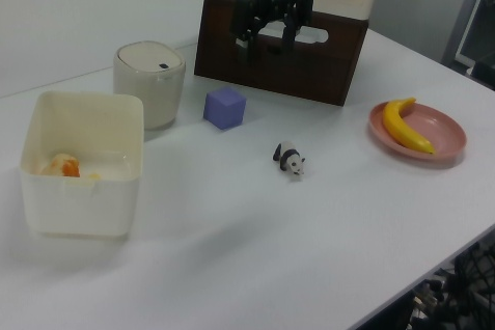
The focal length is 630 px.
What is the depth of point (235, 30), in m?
0.933
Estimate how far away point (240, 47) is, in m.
0.955
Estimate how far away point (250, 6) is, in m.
0.912
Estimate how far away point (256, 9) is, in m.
0.947
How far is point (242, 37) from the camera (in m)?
0.932
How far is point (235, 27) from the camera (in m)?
0.937
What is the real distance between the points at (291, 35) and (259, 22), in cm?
9.1
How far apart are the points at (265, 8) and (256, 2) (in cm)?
1.7
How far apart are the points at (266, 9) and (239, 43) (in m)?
0.063
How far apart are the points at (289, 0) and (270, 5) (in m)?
0.038
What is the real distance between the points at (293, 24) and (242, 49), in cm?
9.7
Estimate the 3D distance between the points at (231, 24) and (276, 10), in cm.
6.9
